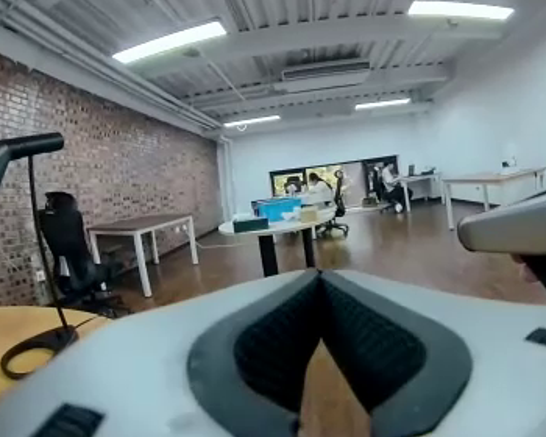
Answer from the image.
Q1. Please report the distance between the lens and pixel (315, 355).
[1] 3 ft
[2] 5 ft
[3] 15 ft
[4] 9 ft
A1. [2]

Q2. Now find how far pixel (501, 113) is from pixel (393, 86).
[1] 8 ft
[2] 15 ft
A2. [1]

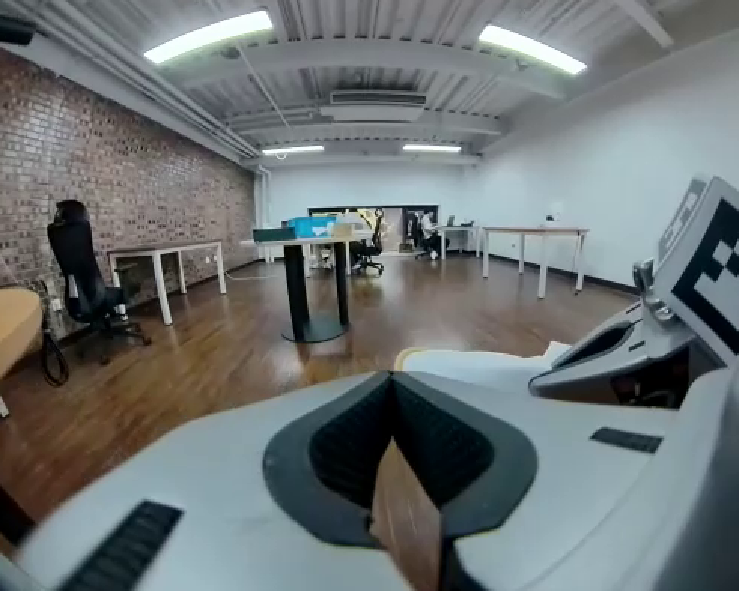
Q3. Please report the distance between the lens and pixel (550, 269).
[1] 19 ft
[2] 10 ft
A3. [2]

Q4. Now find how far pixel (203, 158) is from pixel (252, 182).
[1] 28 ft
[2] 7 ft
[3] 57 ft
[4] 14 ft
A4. [2]

